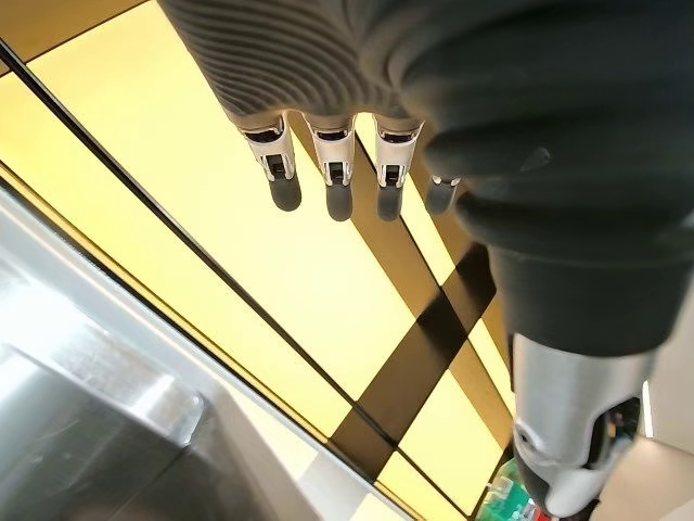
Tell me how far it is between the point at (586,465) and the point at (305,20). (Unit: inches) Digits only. 4.7
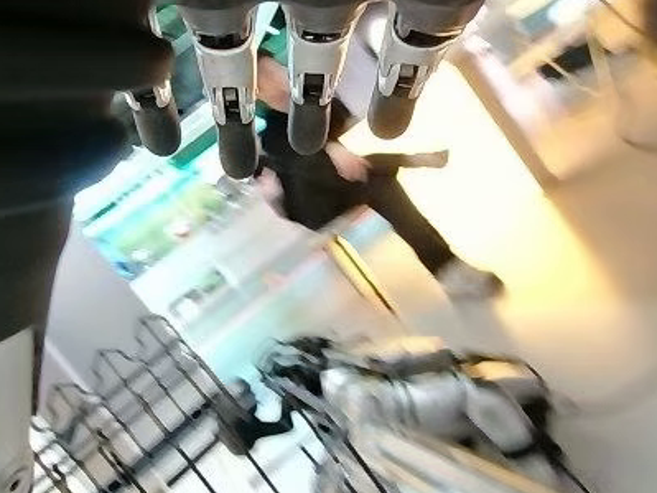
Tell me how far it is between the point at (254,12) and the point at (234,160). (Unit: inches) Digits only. 2.8
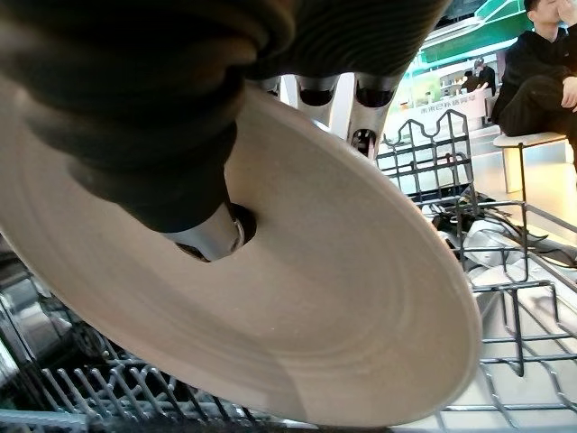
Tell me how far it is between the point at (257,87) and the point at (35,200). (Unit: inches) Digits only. 6.0
